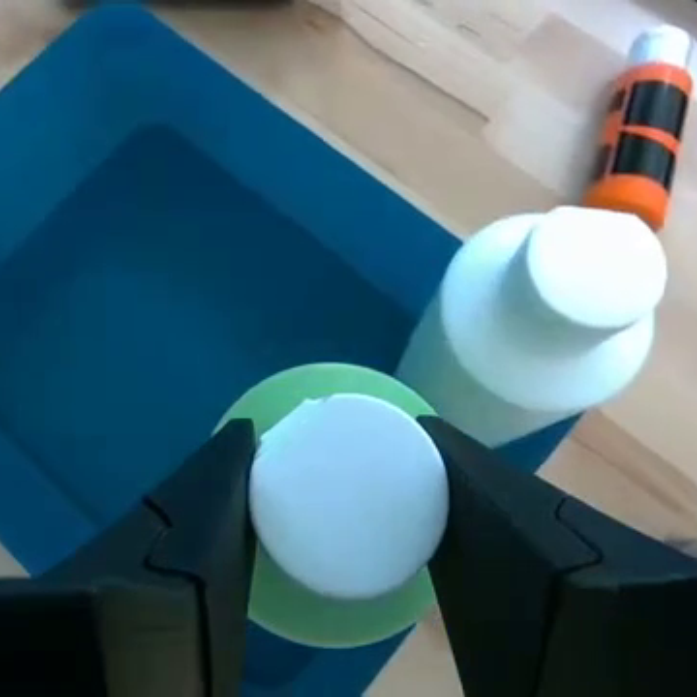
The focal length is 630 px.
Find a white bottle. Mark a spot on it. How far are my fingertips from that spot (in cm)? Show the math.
Where the fingertips would meet: pixel (350, 450), depth ≈ 10.9 cm
White bottle: pixel (531, 341), depth ≈ 13.7 cm
Ahead = object depth - fingertip depth = 13.7 - 10.9 = 2.8 cm
Right of the fingertips ≈ 4.2 cm
Down from the fingertips ≈ -1.9 cm
Distance = √(ahead² + right² + down²) = √(2.8² + 4.2² + (-1.9)²) = 5.4 cm
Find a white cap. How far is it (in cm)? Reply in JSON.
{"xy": [665, 41], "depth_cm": 28.9}
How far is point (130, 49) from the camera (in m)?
0.28
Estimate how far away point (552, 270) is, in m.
0.12
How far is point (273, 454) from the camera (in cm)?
8.5
